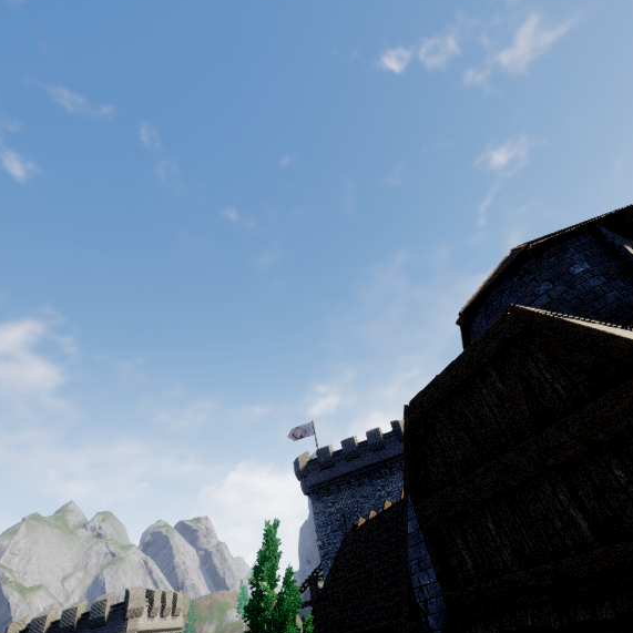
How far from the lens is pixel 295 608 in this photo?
41.3ft

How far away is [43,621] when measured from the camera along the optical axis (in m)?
32.3

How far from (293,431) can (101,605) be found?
2132 cm

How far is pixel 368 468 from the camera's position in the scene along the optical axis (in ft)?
105

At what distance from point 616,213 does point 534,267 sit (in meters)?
2.12

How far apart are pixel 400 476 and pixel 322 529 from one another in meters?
8.13

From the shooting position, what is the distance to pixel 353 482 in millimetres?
32254

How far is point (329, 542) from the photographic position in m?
30.4

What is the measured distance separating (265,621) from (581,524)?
11.6 meters

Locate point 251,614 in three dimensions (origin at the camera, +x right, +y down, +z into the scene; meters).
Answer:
(-2.23, 10.36, 12.88)

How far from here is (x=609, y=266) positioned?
7.56 meters

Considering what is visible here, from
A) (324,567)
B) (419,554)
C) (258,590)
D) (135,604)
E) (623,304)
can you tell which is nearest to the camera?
(419,554)

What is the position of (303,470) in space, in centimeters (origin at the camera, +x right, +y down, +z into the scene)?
(-114, 1434, 3377)

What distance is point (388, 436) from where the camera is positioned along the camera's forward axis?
107 feet

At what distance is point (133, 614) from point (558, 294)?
41328mm

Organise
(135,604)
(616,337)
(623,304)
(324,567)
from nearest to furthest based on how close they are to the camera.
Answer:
(616,337) < (623,304) < (324,567) < (135,604)

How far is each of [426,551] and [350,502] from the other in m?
28.1

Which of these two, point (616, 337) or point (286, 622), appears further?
point (286, 622)

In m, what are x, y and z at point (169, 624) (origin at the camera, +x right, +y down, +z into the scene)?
(-14.45, 30.42, 36.97)

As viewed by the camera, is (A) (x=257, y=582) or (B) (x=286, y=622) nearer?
(B) (x=286, y=622)

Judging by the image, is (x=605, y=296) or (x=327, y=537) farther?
(x=327, y=537)

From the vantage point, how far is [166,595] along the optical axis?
1444 inches

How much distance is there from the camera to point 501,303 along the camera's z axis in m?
9.00
